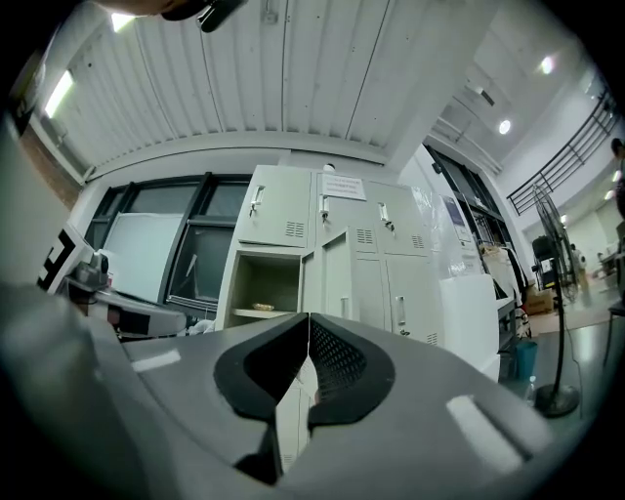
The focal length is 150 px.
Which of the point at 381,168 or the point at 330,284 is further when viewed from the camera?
the point at 381,168

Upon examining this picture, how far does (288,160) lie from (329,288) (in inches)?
55.36

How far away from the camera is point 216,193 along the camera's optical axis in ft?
5.170

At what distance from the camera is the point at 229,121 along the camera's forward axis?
1.211 metres

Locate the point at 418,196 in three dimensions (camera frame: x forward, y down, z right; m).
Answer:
(0.833, -0.331, 0.708)

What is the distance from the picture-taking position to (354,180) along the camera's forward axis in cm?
71.6

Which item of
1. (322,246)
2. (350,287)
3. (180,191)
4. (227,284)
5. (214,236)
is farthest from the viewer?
(180,191)

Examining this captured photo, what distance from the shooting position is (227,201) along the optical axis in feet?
5.091

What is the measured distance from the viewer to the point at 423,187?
1522 millimetres

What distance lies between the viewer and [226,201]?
1550 mm

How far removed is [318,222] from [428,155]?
2802 millimetres

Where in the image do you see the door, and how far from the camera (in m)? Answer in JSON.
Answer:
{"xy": [336, 278], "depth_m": 0.338}

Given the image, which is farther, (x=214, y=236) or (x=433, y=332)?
(x=214, y=236)

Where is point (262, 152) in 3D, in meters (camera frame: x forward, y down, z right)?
(1.349, -0.978, -0.522)

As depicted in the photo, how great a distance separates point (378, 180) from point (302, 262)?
0.634 metres

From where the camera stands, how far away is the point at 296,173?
0.678 meters

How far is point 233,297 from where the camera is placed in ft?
1.587

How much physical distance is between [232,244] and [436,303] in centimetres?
87.9
